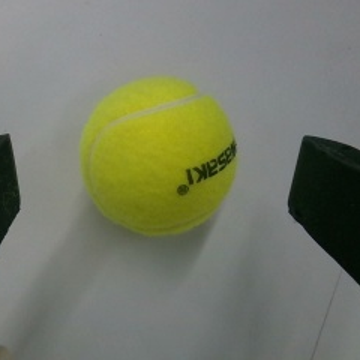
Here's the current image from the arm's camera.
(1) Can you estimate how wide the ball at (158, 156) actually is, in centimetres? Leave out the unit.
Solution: 6.0
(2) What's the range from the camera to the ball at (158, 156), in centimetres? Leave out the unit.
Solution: 11.1
